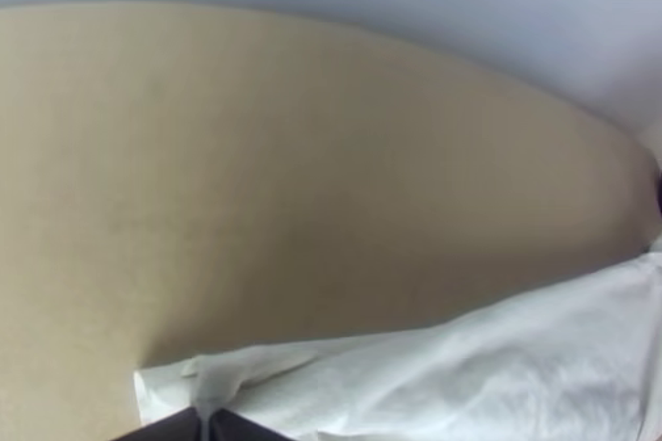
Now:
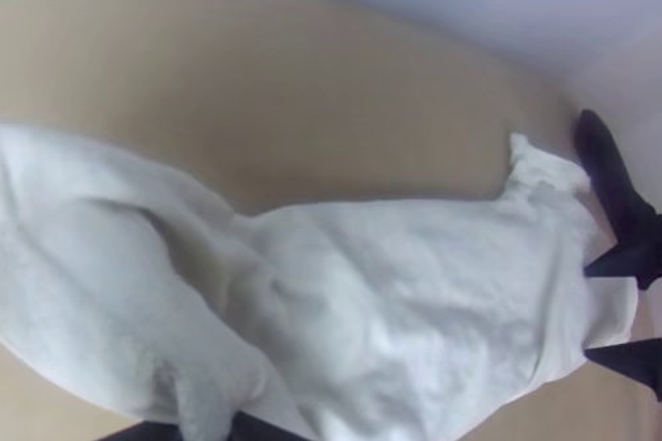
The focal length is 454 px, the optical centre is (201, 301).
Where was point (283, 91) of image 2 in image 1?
[454, 168]
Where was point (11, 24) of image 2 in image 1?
[197, 69]
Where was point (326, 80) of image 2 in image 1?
[483, 156]
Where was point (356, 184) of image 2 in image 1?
[515, 266]
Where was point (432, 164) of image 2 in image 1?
[564, 241]
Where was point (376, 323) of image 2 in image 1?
[543, 413]
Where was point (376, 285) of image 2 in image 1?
[545, 376]
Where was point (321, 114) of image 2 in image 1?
[484, 193]
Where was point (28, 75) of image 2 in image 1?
[228, 133]
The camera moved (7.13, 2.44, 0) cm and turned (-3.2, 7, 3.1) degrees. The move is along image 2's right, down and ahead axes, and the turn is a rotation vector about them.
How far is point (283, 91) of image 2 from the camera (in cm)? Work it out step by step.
Same point in image 1: (454, 168)
Lens distortion: too large to triangulate
Estimated depth ≈ 25.2 cm
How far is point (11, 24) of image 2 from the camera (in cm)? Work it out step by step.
Same point in image 1: (197, 69)
Lens distortion: too large to triangulate
Estimated depth ≈ 20.0 cm
